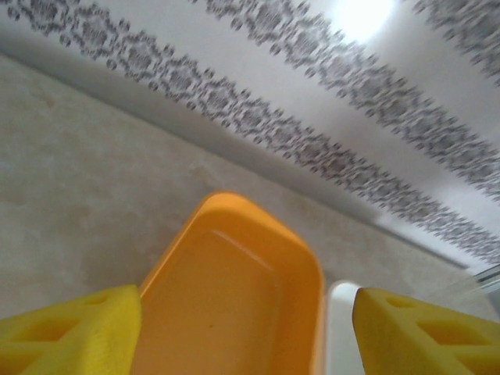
How much does the wrist need to advance for the fingertips to be even with the shallow orange-yellow plastic tray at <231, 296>? Use centimetres.

18.1 cm

Sideways, where's the shallow orange-yellow plastic tray compared to the fingertips? Use centimetres.

left: 1.7 cm

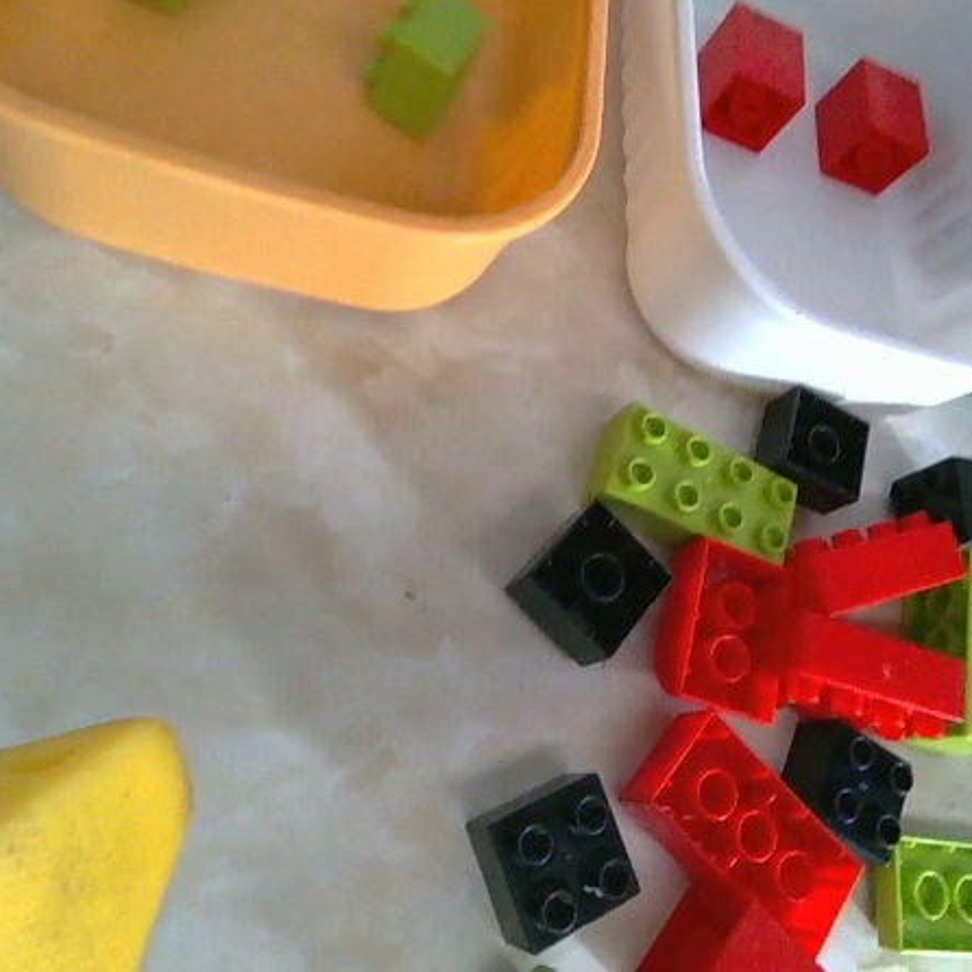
How much does the wrist need to advance for the fingertips to be even with the white tray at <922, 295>? Use centimetres.

28.2 cm

Sideways, where's the white tray compared to the fingertips? Use centimetres.

right: 12.9 cm

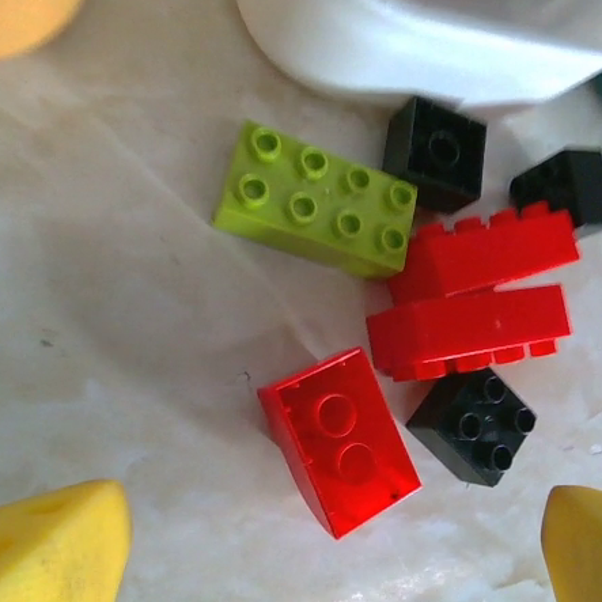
How much does the wrist need to advance for the fingertips to be even with the lime brick at <296, 199>? Use centimetres.

9.6 cm

Sideways, where's the lime brick at <296, 199> compared to the fingertips? Use centimetres.

left: 1.2 cm

